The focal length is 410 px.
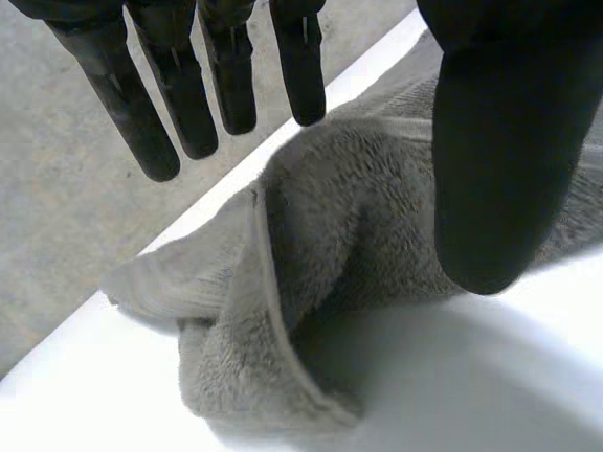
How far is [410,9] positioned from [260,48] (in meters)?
0.32

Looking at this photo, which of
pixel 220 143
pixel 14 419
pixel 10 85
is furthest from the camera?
pixel 220 143

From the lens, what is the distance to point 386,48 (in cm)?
69.4

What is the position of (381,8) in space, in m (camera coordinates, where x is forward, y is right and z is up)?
(0.752, 0.146, 0.398)

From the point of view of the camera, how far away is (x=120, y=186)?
0.62 metres

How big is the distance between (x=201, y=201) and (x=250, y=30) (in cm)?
28.7

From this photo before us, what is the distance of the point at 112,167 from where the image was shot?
615 millimetres

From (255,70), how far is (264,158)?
0.516 ft

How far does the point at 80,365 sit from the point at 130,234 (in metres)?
0.24

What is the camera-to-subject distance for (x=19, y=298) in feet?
1.94

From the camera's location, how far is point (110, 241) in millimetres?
629

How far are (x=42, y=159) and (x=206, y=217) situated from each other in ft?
0.80

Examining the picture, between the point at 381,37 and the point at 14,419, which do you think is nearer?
the point at 14,419

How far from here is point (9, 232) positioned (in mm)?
575

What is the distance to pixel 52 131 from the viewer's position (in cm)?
57.6

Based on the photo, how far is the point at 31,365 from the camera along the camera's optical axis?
0.55 m

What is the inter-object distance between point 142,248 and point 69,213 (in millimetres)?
115

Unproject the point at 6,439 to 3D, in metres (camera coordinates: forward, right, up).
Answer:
(0.411, -0.299, -0.218)

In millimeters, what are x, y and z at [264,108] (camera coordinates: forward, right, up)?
(694, -63, 198)

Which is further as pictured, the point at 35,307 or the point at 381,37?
the point at 381,37

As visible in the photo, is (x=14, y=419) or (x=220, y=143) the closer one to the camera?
(x=14, y=419)

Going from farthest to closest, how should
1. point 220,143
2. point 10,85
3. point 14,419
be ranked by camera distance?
point 220,143
point 10,85
point 14,419

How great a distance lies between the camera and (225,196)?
61.3cm
